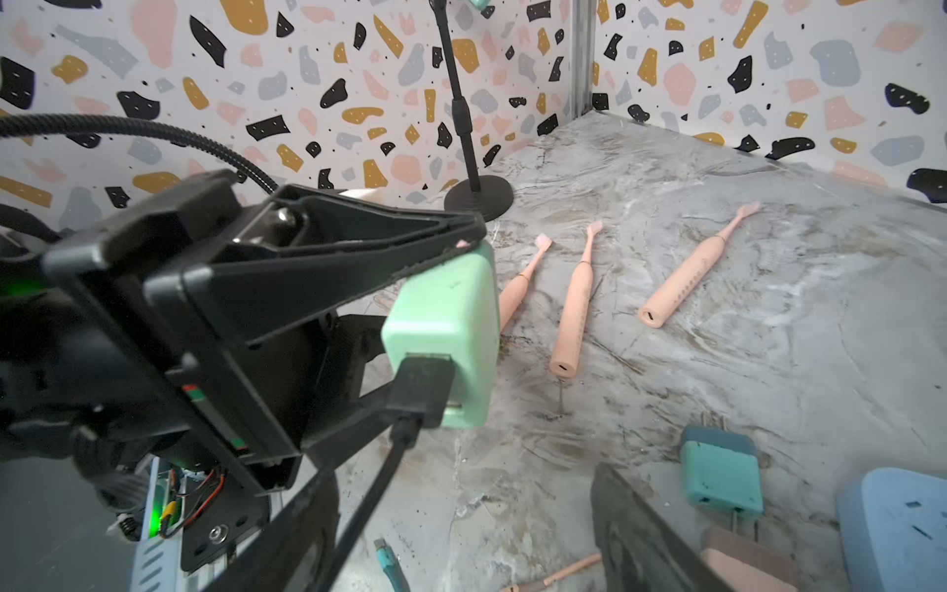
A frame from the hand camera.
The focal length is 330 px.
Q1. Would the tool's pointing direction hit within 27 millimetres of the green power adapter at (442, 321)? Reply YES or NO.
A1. NO

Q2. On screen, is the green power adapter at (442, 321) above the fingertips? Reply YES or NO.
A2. YES.

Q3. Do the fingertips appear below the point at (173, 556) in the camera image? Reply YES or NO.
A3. NO.

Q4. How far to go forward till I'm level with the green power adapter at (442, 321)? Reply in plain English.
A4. Looking down the gripper's axis, the fingertips are behind the green power adapter at (442, 321) by 0.008 metres.

